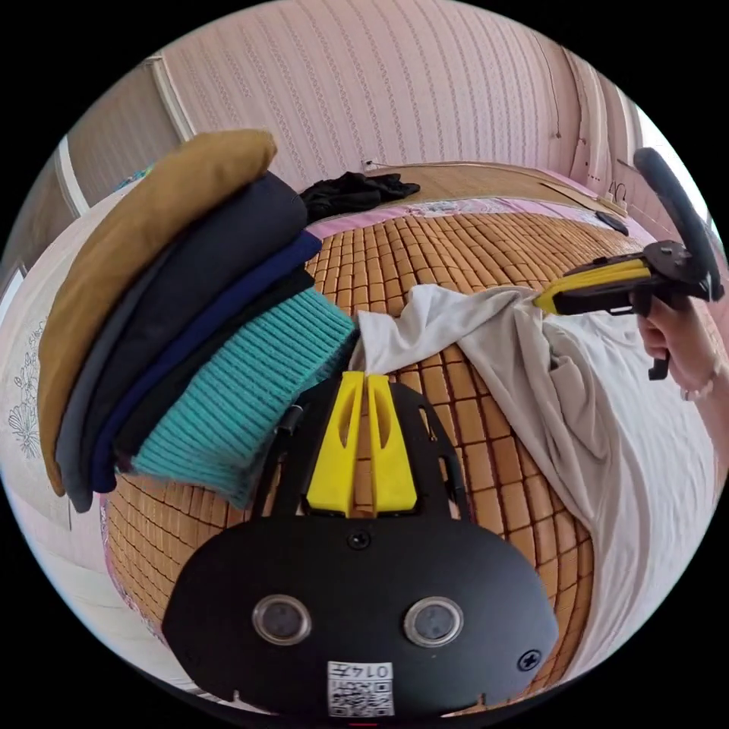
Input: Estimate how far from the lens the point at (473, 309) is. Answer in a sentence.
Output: It's about 10.0 inches away.
